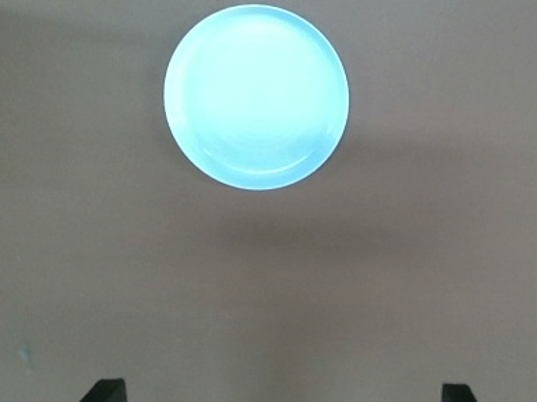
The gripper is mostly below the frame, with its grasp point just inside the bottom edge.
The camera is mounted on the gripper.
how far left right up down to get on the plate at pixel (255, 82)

5.6 centimeters left and 13.7 centimeters up to line up with the plate.

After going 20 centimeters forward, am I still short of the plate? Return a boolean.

true

